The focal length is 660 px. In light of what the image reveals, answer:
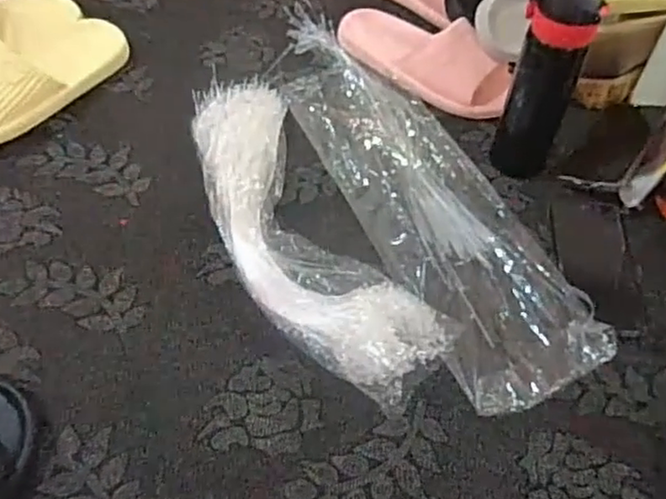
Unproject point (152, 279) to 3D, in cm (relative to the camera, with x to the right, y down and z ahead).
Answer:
(-17.7, 3.0, 65.9)

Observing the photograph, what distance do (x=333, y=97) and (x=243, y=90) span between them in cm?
11.0

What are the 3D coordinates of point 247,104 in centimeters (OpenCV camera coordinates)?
(-9.6, -16.4, 75.5)

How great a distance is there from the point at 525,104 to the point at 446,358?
0.286m

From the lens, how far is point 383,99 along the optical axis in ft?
2.636

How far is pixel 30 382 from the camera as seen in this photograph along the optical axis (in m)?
0.579

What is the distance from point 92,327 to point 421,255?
1.067ft

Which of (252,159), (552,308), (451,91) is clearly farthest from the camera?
(451,91)

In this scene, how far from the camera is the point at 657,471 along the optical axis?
1.781ft

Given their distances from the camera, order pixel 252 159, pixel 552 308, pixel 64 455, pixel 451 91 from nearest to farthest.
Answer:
1. pixel 64 455
2. pixel 552 308
3. pixel 252 159
4. pixel 451 91

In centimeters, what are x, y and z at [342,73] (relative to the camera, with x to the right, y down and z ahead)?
(1.3, -22.0, 83.1)

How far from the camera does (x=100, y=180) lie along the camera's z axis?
730mm

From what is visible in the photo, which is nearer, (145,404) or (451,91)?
(145,404)

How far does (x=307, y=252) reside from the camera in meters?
0.667

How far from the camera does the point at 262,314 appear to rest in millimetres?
627

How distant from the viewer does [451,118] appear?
2.642 feet

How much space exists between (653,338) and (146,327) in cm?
48.6

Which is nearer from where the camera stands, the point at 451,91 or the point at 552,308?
the point at 552,308

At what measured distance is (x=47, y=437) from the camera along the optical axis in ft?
1.806

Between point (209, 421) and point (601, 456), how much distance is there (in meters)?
0.338

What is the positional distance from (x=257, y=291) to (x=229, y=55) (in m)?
0.373

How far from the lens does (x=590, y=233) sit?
70.4cm

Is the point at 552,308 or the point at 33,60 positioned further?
the point at 33,60
